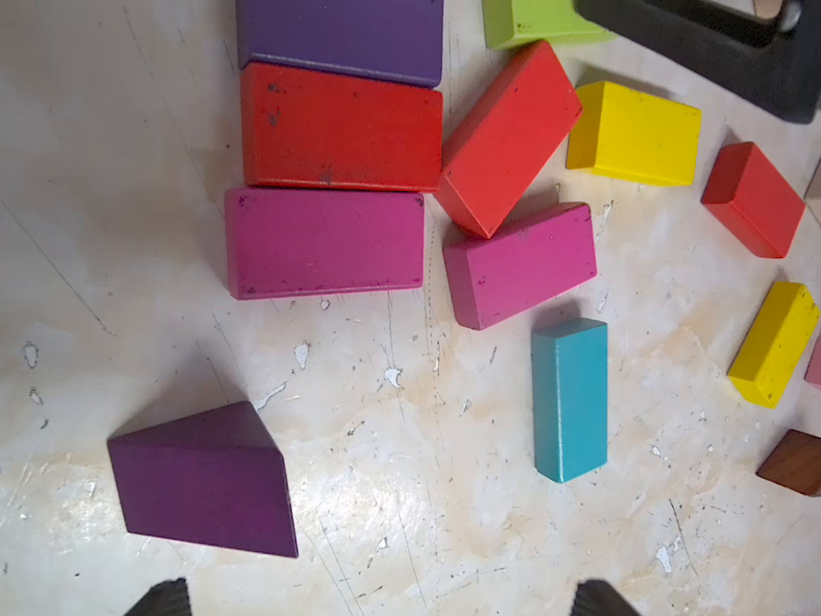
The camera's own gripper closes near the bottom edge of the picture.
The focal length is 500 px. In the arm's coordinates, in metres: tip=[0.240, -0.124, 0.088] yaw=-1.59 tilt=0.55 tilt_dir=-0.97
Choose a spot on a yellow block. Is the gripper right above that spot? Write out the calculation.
Yellow block: at (633, 133)
Going straight down, the gripper lands at: (304, 515)
Gap right in the picture: about 0.146 m
Gap up in the picture: about 0.106 m
Picture right, in the arm's axes = (cos(yaw), sin(yaw)) = (cos(-1.59), sin(-1.59)) = (-0.019, -1.000)
Picture up, in the arm's axes = (-sin(yaw), cos(yaw)) = (1.000, -0.019)
Move = gap right * picture right + gap up * picture up = 0.146 * (-0.019, -1.000) + 0.106 * (1.000, -0.019) = (0.103, -0.148) m
New position = tip + move = (0.240, -0.124) + (0.103, -0.148) = (0.343, -0.272) m
Distance to move = sqrt(0.103^2 + (-0.148)^2) = 0.180 m
Lined up (within 0.02 m)? 0.180 >= 0.02, so no
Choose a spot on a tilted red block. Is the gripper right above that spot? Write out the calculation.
Tilted red block: at (508, 133)
Going straight down, the gripper lands at: (304, 515)
Gap right in the picture: about 0.083 m
Gap up in the picture: about 0.101 m
Picture right, in the arm's axes = (cos(yaw), sin(yaw)) = (cos(-1.59), sin(-1.59)) = (-0.019, -1.000)
Picture up, in the arm's axes = (-sin(yaw), cos(yaw)) = (1.000, -0.019)
Move = gap right * picture right + gap up * picture up = 0.083 * (-0.019, -1.000) + 0.101 * (1.000, -0.019) = (0.099, -0.085) m
New position = tip + move = (0.240, -0.124) + (0.099, -0.085) = (0.339, -0.209) m
Distance to move = sqrt(0.099^2 + (-0.085)^2) = 0.130 m
Lined up (within 0.02 m)? 0.130 >= 0.02, so no
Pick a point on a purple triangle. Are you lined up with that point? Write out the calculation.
Purple triangle: at (203, 482)
Going straight down, the gripper lands at: (304, 515)
Gap right in the picture: about -0.022 m
Gap up in the picture: about 0.007 m
Picture right, in the arm's axes = (cos(yaw), sin(yaw)) = (cos(-1.59), sin(-1.59)) = (-0.019, -1.000)
Picture up, in the arm's axes = (-sin(yaw), cos(yaw)) = (1.000, -0.019)
Move = gap right * picture right + gap up * picture up = -0.022 * (-0.019, -1.000) + 0.007 * (1.000, -0.019) = (0.007, 0.022) m
New position = tip + move = (0.240, -0.124) + (0.007, 0.022) = (0.247, -0.102) m
Distance to move = sqrt(0.007^2 + 0.022^2) = 0.023 m
Lined up (within 0.02 m)? 0.023 >= 0.02, so no
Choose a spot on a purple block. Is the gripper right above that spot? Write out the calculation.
Purple block: at (339, 2)
Going straight down, the gripper lands at: (304, 515)
Gap right in the picture: about 0.022 m
Gap up in the picture: about 0.127 m
Picture right, in the arm's axes = (cos(yaw), sin(yaw)) = (cos(-1.59), sin(-1.59)) = (-0.019, -1.000)
Picture up, in the arm's axes = (-sin(yaw), cos(yaw)) = (1.000, -0.019)
Move = gap right * picture right + gap up * picture up = 0.022 * (-0.019, -1.000) + 0.127 * (1.000, -0.019) = (0.127, -0.024) m
New position = tip + move = (0.240, -0.124) + (0.127, -0.024) = (0.367, -0.148) m
Distance to move = sqrt(0.127^2 + (-0.024)^2) = 0.129 m
Lined up (within 0.02 m)? 0.129 >= 0.02, so no
